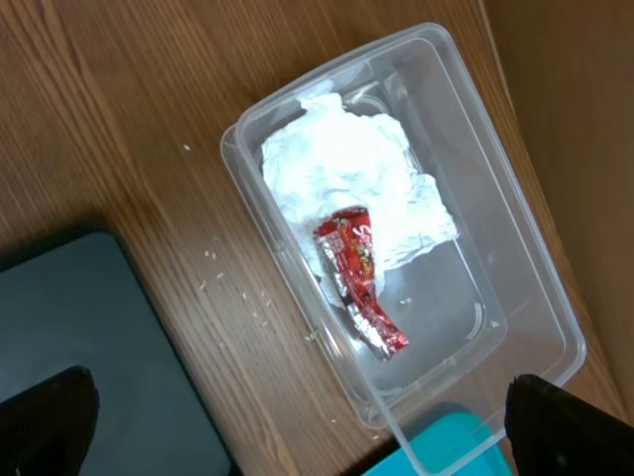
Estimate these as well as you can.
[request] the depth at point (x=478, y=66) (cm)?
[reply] approximately 46.0 centimetres
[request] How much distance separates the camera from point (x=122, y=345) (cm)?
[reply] approximately 35.4 centimetres
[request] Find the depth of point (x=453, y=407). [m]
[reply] approximately 0.454 metres
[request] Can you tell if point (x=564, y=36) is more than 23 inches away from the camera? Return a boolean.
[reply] false
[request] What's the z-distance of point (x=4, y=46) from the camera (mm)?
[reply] approximately 325 millimetres
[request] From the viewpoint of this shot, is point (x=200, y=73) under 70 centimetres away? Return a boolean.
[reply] true
